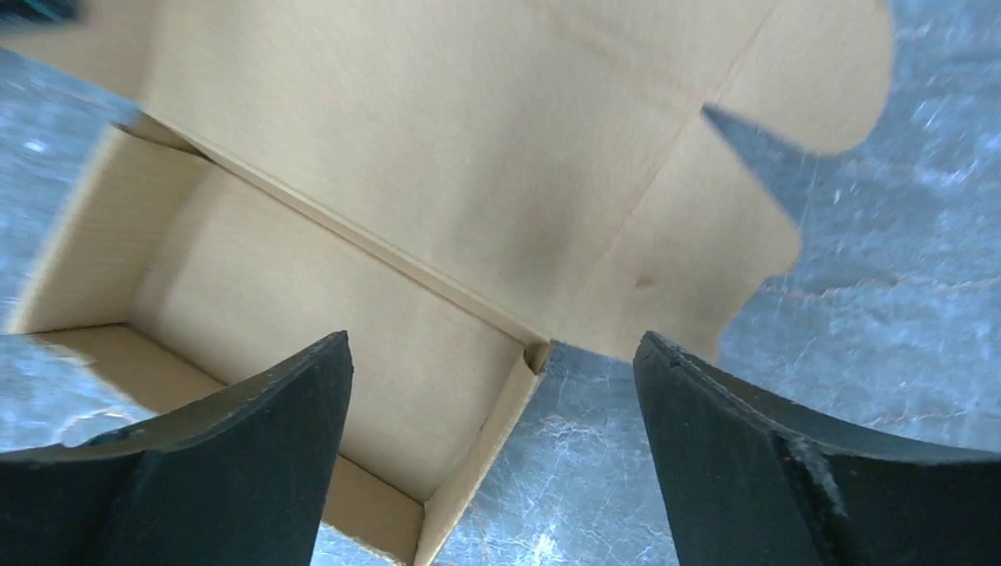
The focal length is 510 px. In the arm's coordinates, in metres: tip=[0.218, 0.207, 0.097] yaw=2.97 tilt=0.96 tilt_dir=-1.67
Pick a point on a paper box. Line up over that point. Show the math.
Paper box: at (436, 176)
Where the gripper would land: (513, 333)
Gap right in the image ~ -0.021 m
Gap up in the image ~ 0.054 m
Image right, in the arm's axes = (cos(yaw), sin(yaw)) = (cos(2.97), sin(2.97)) = (-0.985, 0.171)
Image up, in the arm's axes = (-sin(yaw), cos(yaw)) = (-0.171, -0.985)
Move = gap right * image right + gap up * image up = -0.021 * (-0.985, 0.171) + 0.054 * (-0.171, -0.985) = (0.011, -0.057) m
Goal = tip + move = (0.218, 0.207) + (0.011, -0.057) = (0.229, 0.150) m
Length of the move = sqrt(0.011**2 + (-0.057)**2) = 0.058 m
Lined up before the move (within 0.02 m)? 0.058 >= 0.02, so no
